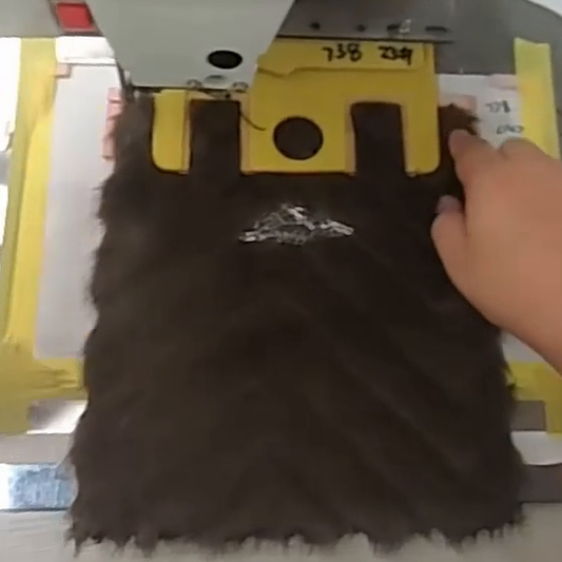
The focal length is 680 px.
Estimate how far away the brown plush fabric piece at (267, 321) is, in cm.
40.6
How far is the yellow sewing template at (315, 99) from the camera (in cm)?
44.0
